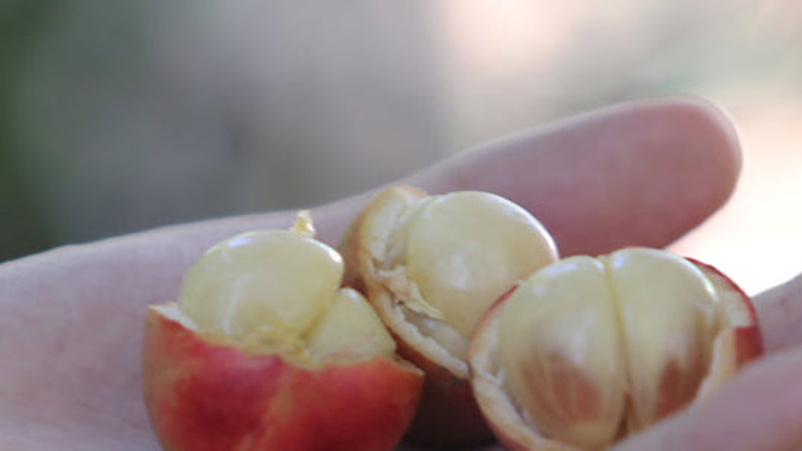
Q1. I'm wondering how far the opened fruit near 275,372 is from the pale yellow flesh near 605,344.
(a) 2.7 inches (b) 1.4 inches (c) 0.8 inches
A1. b

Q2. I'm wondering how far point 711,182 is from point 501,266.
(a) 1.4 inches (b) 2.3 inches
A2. b

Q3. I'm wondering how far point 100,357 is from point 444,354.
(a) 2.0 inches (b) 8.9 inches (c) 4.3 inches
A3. a

